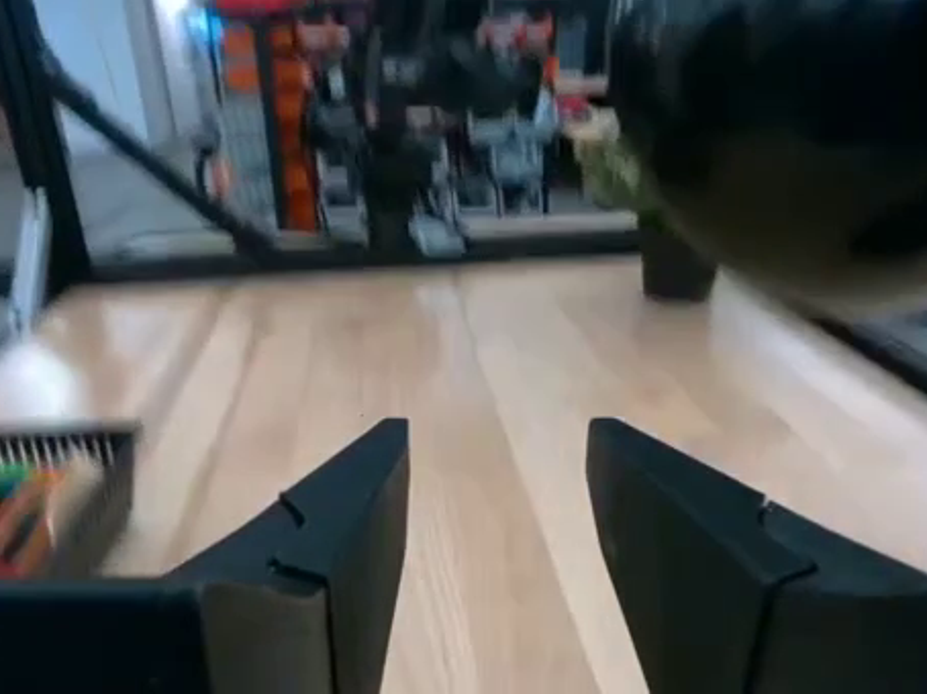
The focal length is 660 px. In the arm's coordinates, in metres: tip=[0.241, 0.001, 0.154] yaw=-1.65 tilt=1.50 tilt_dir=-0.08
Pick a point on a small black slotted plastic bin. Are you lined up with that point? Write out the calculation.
Small black slotted plastic bin: pixel (1, 448)
Going straight down, the gripper lands: below the image
Gap right in the image ≈ -0.253 m
Gap up in the image ≈ 0.209 m
Image right, in the arm's axes = (cos(yaw), sin(yaw)) = (cos(-1.65), sin(-1.65)) = (-0.079, -0.997)
Image up, in the arm's axes = (-sin(yaw), cos(yaw)) = (0.997, -0.079)
Move = gap right × image right + gap up × image up = -0.253 × (-0.079, -0.997) + 0.209 × (0.997, -0.079) = (0.228, 0.236) m
Target = tip + move = (0.241, 0.001) + (0.228, 0.236) = (0.469, 0.237) m
Length of the move = √(0.228² + 0.236²) = 0.328 m
Lined up (within 0.02 m)? 0.328 ≥ 0.02, so no
